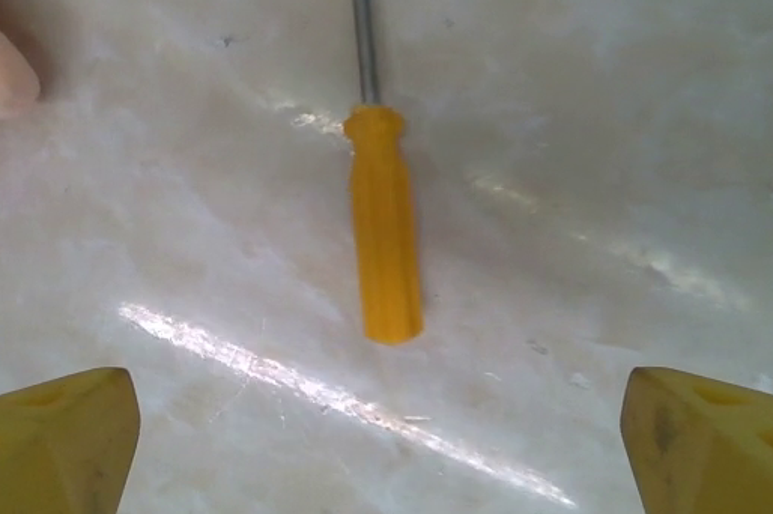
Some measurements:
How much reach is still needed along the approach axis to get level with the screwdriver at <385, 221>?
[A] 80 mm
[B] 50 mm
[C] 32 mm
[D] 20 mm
[A]
